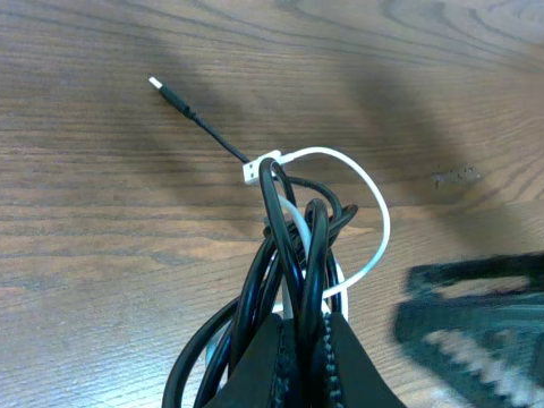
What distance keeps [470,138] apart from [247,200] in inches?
12.29

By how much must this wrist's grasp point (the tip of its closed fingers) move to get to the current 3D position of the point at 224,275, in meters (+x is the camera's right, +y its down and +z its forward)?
(-0.046, 0.025, 0.210)

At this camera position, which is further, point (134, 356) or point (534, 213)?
point (534, 213)

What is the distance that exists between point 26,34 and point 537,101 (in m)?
0.631

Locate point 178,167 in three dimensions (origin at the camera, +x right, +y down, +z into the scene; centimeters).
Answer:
(-7.5, -3.0, 30.8)

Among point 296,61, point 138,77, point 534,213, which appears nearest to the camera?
point 138,77

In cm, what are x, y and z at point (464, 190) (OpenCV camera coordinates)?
(23.3, -1.6, 42.6)

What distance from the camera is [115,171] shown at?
0.290 meters

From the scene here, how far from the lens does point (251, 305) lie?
0.328 ft

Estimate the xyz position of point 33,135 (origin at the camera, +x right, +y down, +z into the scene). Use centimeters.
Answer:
(-16.8, -4.9, 27.5)

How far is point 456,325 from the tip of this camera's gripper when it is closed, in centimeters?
5.6

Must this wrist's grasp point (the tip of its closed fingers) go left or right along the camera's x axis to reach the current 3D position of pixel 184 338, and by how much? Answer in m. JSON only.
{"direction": "left", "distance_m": 0.074}

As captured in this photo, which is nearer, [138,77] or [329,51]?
[138,77]

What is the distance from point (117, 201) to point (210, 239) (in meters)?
0.075

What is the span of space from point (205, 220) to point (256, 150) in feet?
0.260

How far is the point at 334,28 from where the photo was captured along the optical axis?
15.64 inches

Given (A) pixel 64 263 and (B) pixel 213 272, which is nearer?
(A) pixel 64 263

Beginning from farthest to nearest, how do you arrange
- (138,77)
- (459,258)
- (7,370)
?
(459,258) → (138,77) → (7,370)

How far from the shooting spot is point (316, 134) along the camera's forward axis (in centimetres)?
36.3

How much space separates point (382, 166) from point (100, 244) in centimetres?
27.4

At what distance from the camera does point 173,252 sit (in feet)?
0.965

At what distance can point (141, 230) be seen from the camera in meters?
0.288

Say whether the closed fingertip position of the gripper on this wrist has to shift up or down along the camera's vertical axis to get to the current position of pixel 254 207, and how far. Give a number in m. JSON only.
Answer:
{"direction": "up", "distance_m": 0.030}

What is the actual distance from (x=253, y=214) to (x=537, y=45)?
1.852 ft

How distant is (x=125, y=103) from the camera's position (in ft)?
0.991

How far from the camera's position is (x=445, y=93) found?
0.446 meters

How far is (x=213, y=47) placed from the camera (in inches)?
13.37
